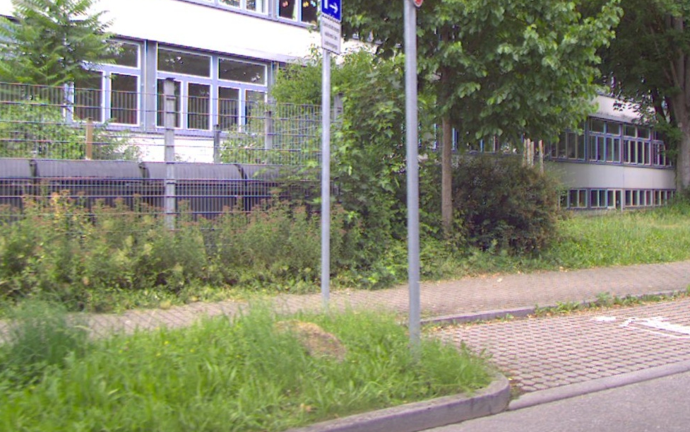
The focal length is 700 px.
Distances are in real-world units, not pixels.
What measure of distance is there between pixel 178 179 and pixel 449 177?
4672 mm

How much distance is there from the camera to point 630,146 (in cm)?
4460

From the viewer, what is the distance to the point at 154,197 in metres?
8.64

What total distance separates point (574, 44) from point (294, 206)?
390cm

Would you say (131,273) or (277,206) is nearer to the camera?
(131,273)

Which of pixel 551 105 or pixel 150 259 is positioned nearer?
pixel 150 259

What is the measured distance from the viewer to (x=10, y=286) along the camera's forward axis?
6.76 m

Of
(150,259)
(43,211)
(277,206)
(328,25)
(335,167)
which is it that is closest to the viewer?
(328,25)

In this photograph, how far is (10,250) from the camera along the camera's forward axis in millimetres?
6874

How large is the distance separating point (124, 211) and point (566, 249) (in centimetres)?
722

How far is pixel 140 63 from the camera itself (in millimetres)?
19257

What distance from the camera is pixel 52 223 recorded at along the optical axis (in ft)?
22.2

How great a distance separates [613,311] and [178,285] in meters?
4.72

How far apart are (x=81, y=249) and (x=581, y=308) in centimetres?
542

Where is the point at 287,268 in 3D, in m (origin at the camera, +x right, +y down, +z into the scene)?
(-0.70, 0.60, 8.40)

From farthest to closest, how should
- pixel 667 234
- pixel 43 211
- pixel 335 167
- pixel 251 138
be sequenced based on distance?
pixel 667 234 > pixel 251 138 > pixel 335 167 > pixel 43 211

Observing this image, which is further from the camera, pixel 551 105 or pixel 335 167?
pixel 551 105

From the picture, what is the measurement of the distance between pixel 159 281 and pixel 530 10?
5490 millimetres

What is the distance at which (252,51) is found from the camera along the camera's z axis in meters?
22.0

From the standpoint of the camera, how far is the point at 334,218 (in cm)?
865

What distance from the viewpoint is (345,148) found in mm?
8798

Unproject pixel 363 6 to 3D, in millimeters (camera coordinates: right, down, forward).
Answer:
(268, -2972, 10143)

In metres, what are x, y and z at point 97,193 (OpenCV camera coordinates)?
(-2.90, -0.26, 7.96)
